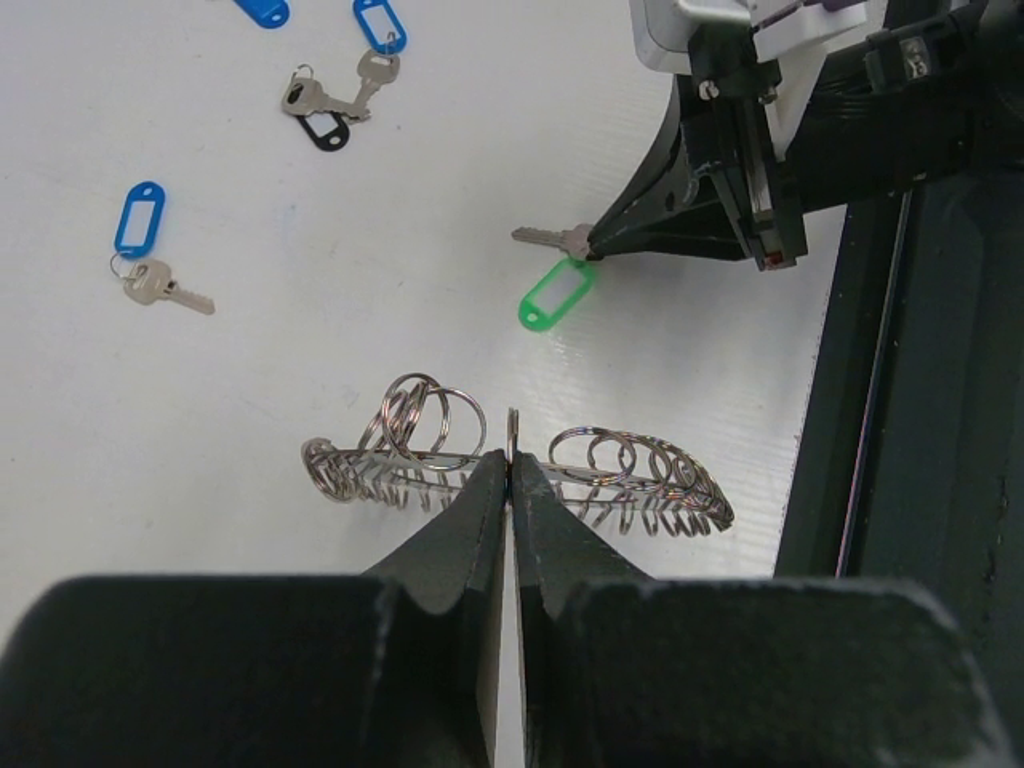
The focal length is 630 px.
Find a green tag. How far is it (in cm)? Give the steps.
Location: (567, 284)
Endpoints: (524, 325), (586, 263)
Size in pixels = sqrt((586 - 524)^2 + (325 - 263)^2) = 88 px
Real size ≈ 4.9 cm
Distance = focal length * real size / size in pixels = 630 * 4.9 / 88 = 35.1 cm
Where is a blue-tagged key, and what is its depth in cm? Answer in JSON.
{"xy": [144, 204], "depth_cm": 35.4}
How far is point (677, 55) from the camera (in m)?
0.178
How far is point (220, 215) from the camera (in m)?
0.353
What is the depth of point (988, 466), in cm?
31.0
